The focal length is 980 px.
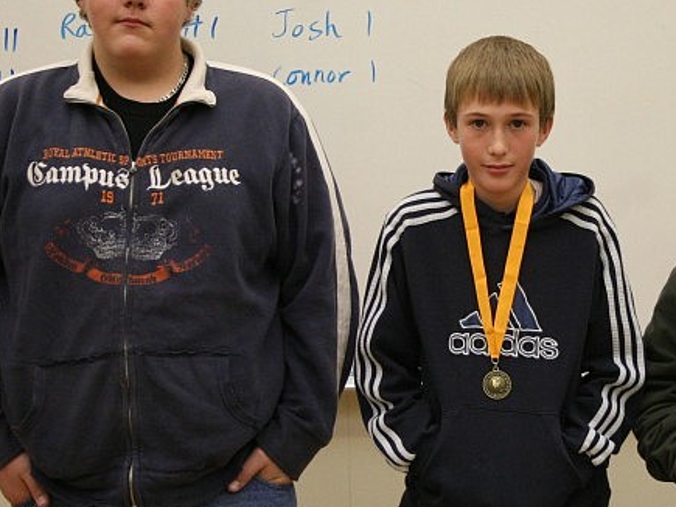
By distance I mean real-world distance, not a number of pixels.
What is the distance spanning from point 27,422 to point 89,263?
0.89 feet

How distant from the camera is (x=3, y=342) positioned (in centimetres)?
163

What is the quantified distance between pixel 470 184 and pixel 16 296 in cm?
76

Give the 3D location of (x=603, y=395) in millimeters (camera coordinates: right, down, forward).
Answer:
(449, 241, 1631)

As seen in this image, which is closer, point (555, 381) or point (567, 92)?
point (555, 381)

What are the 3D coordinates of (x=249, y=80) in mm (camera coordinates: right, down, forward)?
(-148, -292, 1674)

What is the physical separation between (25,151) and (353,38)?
1.05m

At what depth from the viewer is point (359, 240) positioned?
250cm

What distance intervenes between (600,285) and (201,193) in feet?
2.25

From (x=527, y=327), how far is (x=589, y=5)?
42.4 inches

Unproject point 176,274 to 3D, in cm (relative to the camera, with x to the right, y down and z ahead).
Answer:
(-25, 3, 155)

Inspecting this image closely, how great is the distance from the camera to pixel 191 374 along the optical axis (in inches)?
61.2

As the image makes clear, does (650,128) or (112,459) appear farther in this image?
(650,128)

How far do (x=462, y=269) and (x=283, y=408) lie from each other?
376mm

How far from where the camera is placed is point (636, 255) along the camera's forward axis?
2.39 meters

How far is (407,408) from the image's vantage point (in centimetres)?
167

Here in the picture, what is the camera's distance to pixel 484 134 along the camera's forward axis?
64.5 inches

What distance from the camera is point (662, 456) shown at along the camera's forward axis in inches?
63.3

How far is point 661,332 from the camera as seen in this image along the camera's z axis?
1.67 meters

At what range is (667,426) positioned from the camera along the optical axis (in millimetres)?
1604

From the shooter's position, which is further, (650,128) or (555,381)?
(650,128)
